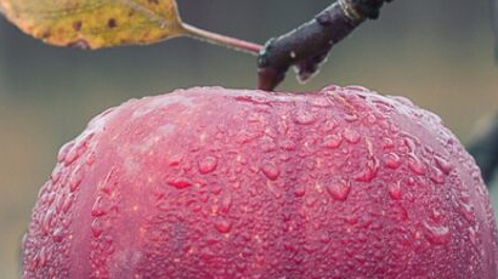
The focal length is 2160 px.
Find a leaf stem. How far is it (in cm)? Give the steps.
Location: (221, 39)
Edges: (181, 26), (260, 51)
Size in pixels = √((260 - 181)² + (51 - 26)²) = 83 px
Actual size ≈ 1.4 cm
Distance from the camera = focal length · actual size / size in pixels = 2160 · 1.4 / 83 = 36.4 cm
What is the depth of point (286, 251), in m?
0.343
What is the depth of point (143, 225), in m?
0.348
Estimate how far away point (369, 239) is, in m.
0.343
